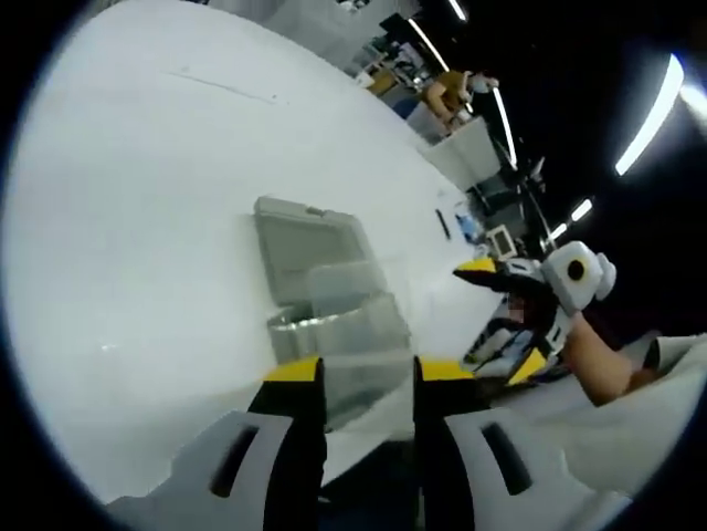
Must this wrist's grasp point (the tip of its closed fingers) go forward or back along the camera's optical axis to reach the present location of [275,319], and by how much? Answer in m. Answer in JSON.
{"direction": "forward", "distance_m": 0.080}

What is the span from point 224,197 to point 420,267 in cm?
41.5

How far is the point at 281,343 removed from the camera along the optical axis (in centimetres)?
21.1

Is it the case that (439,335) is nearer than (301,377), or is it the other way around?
(301,377)

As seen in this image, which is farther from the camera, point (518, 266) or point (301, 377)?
point (518, 266)

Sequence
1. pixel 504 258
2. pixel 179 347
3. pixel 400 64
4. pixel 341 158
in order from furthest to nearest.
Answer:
pixel 400 64, pixel 504 258, pixel 341 158, pixel 179 347

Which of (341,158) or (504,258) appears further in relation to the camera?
(504,258)

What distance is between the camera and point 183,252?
0.552 ft

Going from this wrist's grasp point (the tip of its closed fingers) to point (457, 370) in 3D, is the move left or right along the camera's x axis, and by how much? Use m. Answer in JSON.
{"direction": "right", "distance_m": 0.042}

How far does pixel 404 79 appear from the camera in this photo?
10.812 ft

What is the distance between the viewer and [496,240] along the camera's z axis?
4.047 ft

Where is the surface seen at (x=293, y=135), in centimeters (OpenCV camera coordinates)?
(-12.4, -21.3, 36.1)

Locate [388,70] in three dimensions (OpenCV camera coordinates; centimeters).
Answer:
(41.7, -320.7, 308.6)

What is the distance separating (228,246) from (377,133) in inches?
26.14

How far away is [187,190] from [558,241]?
5767mm

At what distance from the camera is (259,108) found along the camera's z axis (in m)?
0.318

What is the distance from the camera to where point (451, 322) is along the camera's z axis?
53.5 centimetres

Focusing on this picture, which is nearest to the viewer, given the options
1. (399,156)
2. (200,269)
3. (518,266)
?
(200,269)

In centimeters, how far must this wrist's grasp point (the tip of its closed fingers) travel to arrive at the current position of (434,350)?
35.9

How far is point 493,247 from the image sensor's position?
48.21 inches

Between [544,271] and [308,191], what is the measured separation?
0.340 meters

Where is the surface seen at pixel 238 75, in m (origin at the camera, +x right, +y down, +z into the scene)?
(-0.245, -0.352, 0.304)

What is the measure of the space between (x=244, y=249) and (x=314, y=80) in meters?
0.610

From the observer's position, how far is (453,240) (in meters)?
0.834

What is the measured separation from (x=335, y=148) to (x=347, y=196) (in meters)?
0.126

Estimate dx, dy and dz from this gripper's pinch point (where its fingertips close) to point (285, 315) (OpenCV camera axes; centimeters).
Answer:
(-6.3, -0.2, 5.9)

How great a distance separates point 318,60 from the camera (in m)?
0.682
